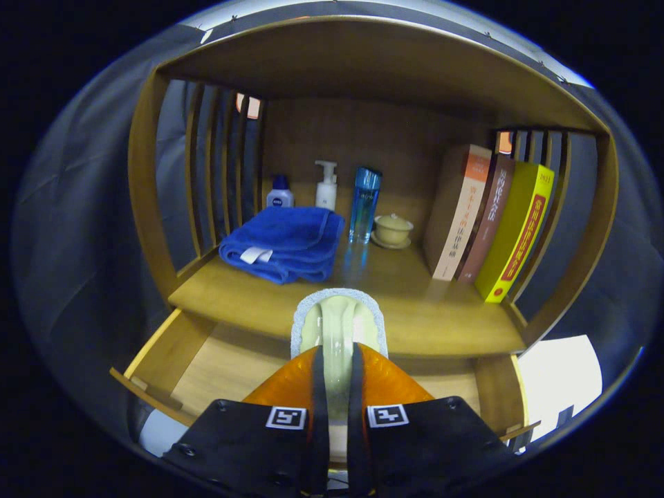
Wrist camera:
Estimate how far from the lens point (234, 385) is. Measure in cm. Around 26.5 centimeters.
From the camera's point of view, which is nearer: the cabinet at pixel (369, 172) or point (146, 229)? Point (146, 229).
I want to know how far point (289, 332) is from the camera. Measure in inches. Around 10.2 inches.
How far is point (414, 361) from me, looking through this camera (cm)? Around 33.3 centimeters.
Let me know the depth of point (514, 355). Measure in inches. Around 8.9 inches.
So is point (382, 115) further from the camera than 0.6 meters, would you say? No.
